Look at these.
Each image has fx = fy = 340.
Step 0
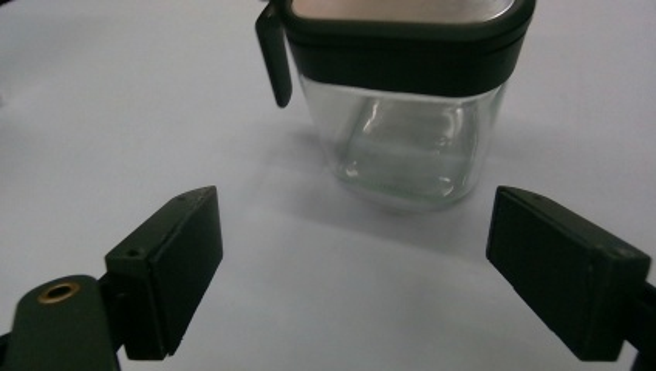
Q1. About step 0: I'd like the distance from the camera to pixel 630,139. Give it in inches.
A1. Approximately 6.1 inches

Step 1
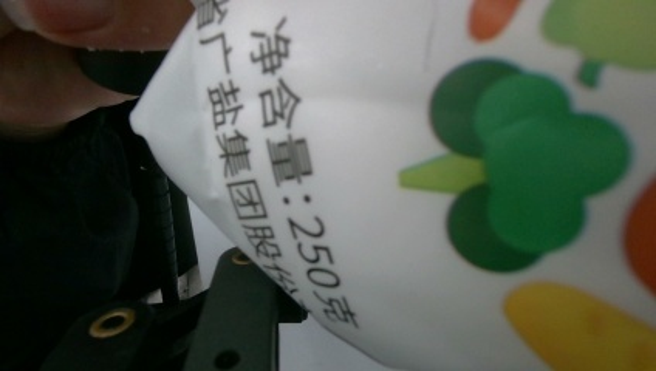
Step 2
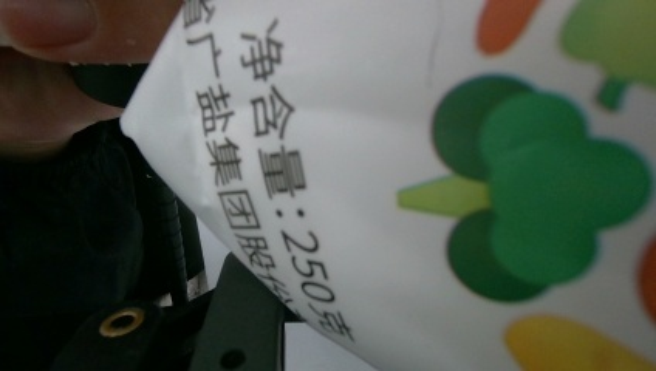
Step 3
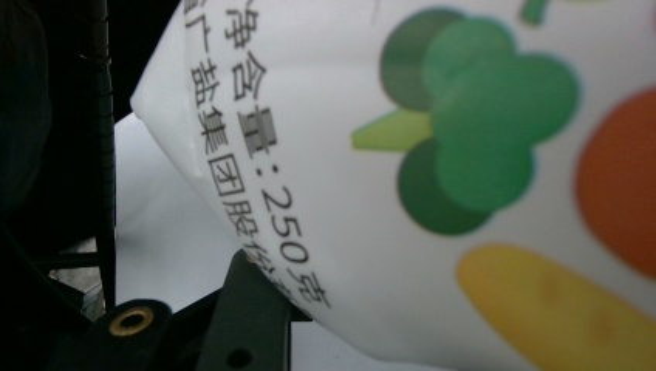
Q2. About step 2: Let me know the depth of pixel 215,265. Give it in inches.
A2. Approximately 12.2 inches

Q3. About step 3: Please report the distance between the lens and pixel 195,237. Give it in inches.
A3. Approximately 7.8 inches

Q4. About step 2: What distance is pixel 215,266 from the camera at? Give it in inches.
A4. Approximately 12.2 inches

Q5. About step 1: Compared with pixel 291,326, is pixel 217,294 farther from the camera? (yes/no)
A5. No

